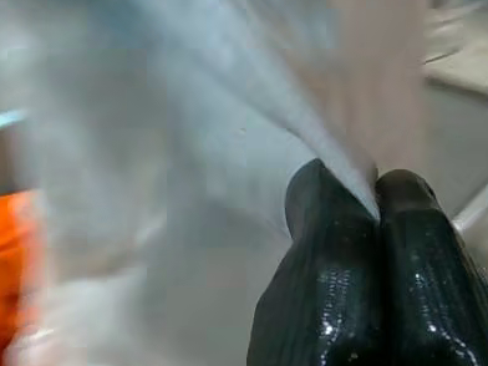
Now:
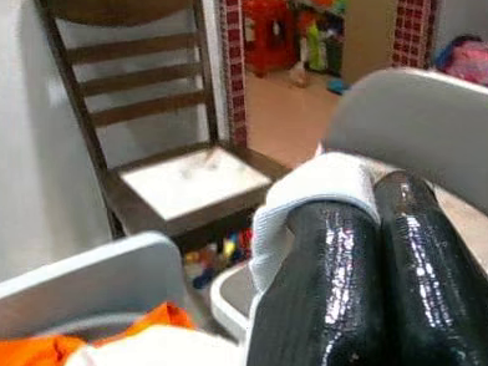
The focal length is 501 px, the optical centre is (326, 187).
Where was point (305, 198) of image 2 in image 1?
moved
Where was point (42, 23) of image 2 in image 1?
out of view
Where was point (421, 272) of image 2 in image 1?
on the gripper
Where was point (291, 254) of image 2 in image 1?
on the gripper
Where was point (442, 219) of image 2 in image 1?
on the gripper
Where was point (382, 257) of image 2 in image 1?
on the gripper
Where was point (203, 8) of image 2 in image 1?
out of view
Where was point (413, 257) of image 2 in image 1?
on the gripper
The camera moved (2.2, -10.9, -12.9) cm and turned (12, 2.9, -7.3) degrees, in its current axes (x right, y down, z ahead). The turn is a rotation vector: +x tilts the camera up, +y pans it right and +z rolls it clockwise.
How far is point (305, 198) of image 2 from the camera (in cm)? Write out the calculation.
Same point in image 1: it moved, so can't triangulate
Depth ≈ 8.2 cm
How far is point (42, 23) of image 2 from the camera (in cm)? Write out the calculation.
Same point in image 1: out of view, so can't triangulate
Depth ≈ 111.6 cm
